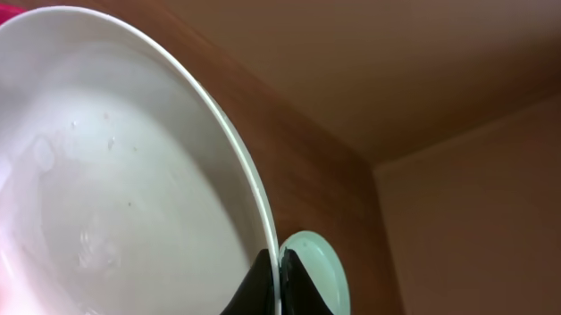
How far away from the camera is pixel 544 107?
0.649 metres

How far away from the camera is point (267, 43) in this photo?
0.538 metres

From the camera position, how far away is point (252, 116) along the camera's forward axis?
542 mm

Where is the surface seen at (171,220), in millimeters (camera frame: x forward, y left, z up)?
(125, 47, -27)

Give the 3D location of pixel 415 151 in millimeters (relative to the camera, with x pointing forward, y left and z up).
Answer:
(805, -375, 17)

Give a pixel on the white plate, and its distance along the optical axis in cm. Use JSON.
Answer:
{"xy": [102, 176], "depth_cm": 13.0}

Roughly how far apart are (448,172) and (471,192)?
0.069 meters

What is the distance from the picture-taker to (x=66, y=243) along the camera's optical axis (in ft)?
0.453

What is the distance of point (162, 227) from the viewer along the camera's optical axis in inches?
4.97

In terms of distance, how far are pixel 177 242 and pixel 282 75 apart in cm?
51.9

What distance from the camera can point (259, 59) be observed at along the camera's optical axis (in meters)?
0.566

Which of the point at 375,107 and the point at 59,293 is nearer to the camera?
the point at 59,293

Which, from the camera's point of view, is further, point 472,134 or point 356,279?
point 472,134

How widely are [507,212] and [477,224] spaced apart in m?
0.062

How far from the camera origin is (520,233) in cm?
59.4

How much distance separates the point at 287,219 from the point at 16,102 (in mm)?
415

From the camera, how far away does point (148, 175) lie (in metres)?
0.125
